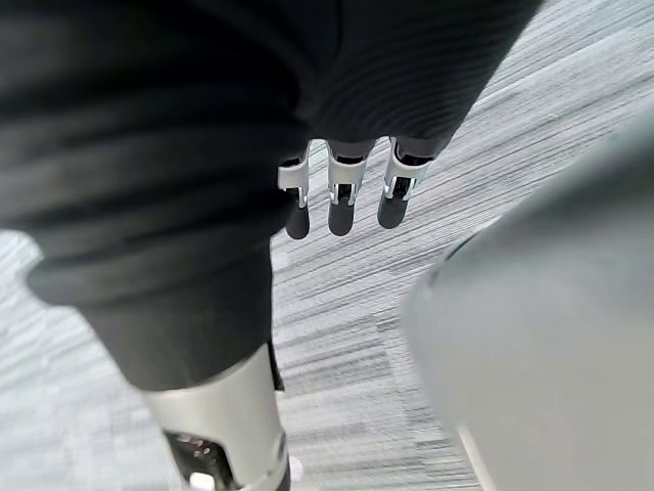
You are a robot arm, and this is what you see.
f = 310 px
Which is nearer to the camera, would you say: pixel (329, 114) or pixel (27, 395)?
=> Pixel (329, 114)
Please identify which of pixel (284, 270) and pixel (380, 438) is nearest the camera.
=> Pixel (380, 438)
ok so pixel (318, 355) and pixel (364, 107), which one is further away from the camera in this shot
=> Pixel (318, 355)
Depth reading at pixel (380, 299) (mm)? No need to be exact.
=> 602 mm
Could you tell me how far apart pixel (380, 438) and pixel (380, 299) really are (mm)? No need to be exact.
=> 265 mm
